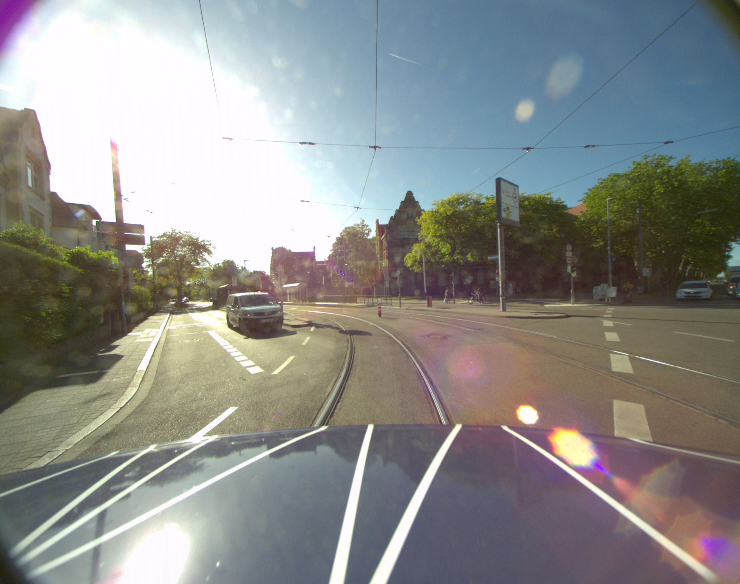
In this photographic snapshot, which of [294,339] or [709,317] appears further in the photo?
[709,317]

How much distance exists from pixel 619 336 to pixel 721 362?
116 inches

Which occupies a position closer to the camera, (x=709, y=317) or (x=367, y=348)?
(x=367, y=348)

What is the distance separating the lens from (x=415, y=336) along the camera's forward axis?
9638mm

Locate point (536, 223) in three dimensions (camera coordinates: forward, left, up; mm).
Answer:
(28051, -17841, 7738)

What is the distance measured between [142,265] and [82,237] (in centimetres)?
2138

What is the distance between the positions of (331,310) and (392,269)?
28.1 metres

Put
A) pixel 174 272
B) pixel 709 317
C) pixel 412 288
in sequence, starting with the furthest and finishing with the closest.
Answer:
pixel 174 272 → pixel 412 288 → pixel 709 317

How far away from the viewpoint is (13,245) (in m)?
7.32

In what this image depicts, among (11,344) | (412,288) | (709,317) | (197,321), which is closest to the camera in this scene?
(11,344)

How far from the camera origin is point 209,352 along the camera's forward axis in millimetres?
8367

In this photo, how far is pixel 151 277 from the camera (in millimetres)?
32652

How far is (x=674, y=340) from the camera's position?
23.8 feet

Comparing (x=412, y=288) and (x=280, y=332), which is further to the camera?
(x=412, y=288)

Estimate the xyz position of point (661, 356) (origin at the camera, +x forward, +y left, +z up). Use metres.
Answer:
(5.76, -6.43, -1.37)

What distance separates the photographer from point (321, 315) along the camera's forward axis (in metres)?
19.5

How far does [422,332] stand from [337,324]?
510 cm

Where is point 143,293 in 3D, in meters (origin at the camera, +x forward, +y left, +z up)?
(19.75, 17.34, 0.09)

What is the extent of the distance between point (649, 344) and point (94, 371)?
1395cm

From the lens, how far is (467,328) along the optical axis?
36.4ft

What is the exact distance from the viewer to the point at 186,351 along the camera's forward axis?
8.64 metres

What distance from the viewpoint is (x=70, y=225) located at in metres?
23.7

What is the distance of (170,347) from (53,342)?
4.22 m
